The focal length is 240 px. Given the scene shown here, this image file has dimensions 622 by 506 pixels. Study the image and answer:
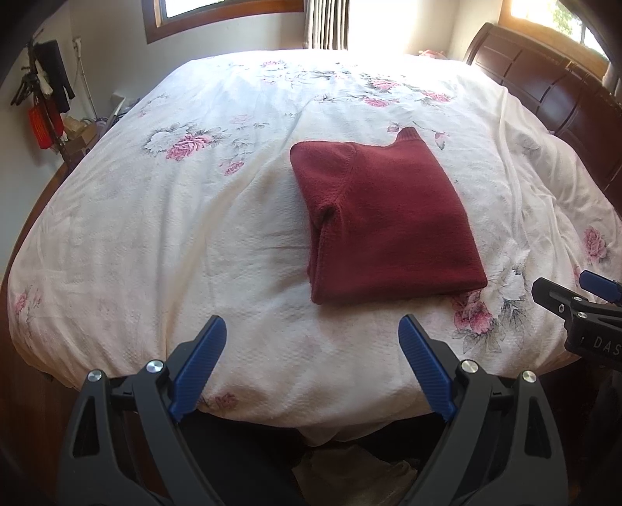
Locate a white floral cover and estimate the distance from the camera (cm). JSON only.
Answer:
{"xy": [194, 233], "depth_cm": 30.5}

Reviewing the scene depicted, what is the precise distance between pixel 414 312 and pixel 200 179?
15.35 inches

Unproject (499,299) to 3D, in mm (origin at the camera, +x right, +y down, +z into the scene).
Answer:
(257, 58, 251)

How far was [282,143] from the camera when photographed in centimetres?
43.5

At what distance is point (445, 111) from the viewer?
0.58 metres

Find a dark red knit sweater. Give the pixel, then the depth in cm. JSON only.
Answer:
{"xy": [384, 217], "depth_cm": 27.2}

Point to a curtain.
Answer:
[326, 23]

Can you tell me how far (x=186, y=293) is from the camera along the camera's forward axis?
0.851 feet

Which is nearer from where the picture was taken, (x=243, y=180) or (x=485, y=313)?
(x=485, y=313)

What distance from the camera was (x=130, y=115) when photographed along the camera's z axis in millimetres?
618

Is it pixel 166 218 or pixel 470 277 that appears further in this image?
pixel 166 218

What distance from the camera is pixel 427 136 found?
18.39 inches

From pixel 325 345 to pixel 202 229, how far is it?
8.86 inches

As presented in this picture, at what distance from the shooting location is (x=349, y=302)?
0.25 m

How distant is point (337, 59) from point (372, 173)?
109.6 centimetres

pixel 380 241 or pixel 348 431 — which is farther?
pixel 348 431

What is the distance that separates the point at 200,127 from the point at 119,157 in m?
0.24

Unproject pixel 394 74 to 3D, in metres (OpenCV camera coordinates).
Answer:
(0.370, -0.824, 0.800)

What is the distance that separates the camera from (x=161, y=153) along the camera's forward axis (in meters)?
0.43

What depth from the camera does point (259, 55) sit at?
38.12 inches
